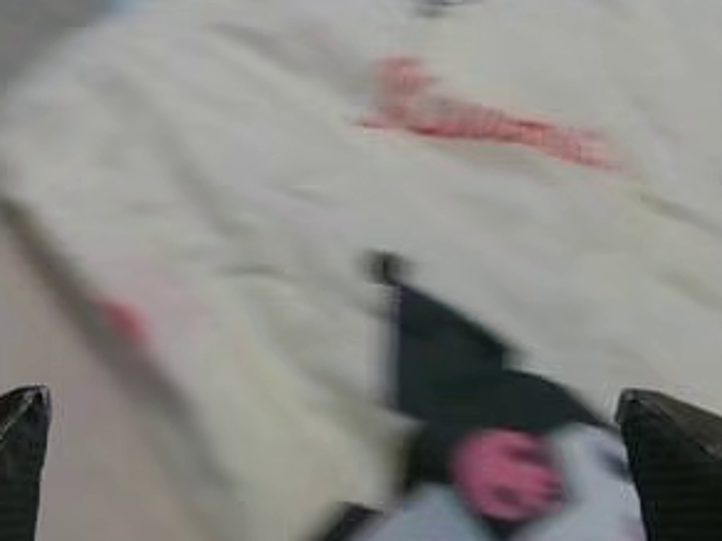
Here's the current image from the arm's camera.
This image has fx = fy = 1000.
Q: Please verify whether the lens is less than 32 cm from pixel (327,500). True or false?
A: false
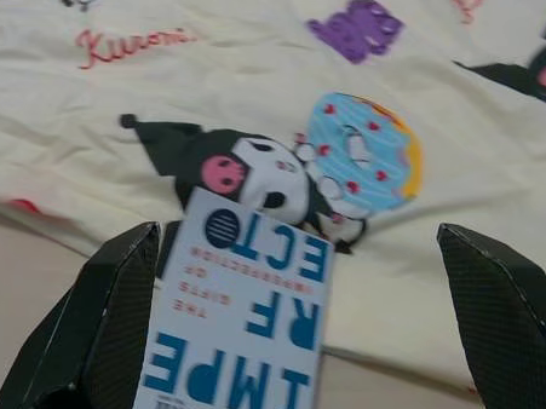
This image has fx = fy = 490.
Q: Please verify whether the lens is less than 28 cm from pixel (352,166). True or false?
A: false
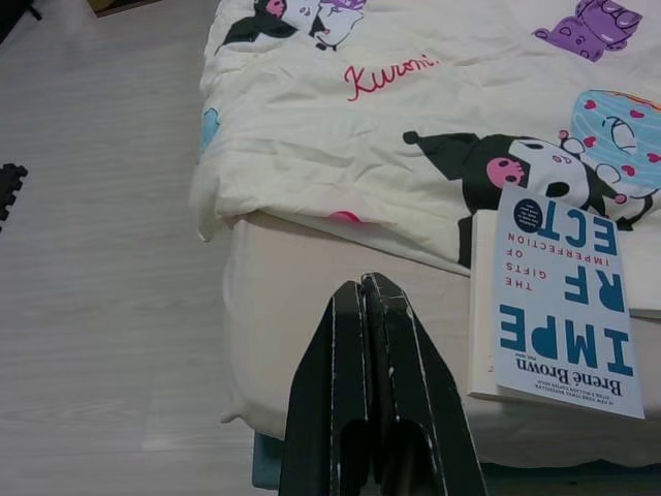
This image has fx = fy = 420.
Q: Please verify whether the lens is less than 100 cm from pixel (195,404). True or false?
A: true
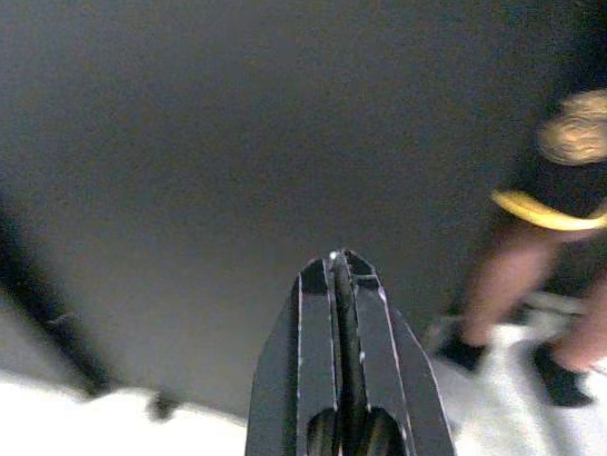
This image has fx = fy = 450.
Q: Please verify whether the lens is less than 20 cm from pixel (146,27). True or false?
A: false
